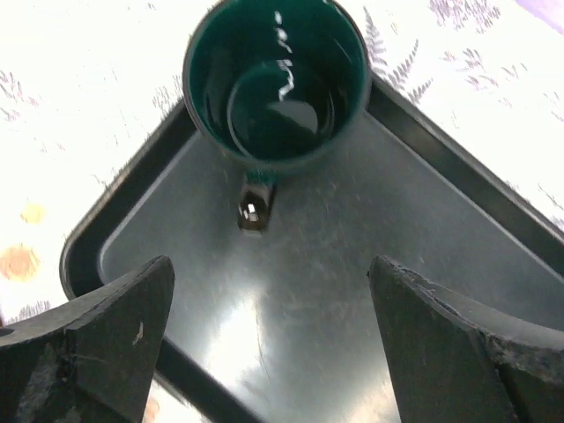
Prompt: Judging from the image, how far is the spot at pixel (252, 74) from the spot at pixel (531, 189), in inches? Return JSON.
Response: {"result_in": 7.9}

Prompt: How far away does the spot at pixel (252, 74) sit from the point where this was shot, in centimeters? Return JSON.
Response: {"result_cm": 23.5}

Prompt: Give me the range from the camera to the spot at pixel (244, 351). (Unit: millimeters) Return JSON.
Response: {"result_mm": 266}

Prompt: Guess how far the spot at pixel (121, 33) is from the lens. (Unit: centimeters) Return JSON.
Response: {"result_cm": 26.7}

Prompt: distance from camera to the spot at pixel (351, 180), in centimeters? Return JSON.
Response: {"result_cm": 26.3}

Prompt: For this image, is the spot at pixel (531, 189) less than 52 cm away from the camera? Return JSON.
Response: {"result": true}

